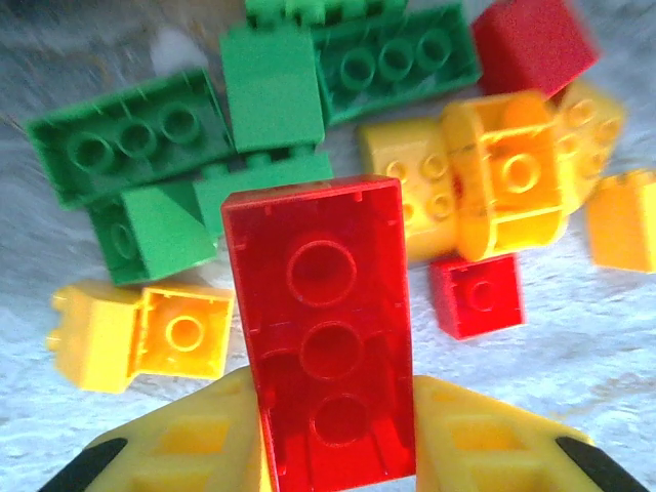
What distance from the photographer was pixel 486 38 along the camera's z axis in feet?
0.522

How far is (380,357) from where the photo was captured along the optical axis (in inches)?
3.04

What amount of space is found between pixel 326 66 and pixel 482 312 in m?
0.118

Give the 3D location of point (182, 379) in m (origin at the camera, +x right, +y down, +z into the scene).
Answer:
(-0.064, 0.057, 0.171)

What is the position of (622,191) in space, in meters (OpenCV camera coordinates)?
(0.128, -0.025, 0.176)

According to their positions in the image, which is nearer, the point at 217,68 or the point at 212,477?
the point at 212,477

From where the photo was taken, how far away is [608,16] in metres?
0.193

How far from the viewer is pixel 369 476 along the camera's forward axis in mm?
79

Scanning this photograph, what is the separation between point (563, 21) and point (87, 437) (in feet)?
0.840

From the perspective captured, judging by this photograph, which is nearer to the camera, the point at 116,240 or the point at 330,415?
the point at 330,415

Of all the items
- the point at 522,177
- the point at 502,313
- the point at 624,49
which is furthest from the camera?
the point at 624,49

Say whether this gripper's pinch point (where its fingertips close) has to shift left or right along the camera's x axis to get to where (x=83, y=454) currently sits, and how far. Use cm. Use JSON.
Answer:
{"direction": "left", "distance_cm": 3.9}

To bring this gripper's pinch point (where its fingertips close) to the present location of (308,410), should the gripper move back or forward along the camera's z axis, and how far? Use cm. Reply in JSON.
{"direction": "back", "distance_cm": 1.7}

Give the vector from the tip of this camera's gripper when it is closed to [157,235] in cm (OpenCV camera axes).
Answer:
(-6.2, -3.9, 4.6)

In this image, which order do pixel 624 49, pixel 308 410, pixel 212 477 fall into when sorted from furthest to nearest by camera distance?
pixel 624 49
pixel 308 410
pixel 212 477

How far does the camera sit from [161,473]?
0.189ft

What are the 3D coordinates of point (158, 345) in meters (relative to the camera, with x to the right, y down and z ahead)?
(-0.065, 0.037, 0.149)

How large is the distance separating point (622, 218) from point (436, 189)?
0.296 ft

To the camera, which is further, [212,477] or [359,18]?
[359,18]

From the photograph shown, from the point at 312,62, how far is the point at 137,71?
0.242ft

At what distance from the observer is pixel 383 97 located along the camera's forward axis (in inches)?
6.12

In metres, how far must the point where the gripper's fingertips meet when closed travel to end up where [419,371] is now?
0.107

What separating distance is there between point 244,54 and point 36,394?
0.514ft

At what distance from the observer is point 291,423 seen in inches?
2.99

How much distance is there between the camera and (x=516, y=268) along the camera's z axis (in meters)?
0.171

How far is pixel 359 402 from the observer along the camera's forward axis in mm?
77

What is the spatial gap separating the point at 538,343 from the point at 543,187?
0.295ft
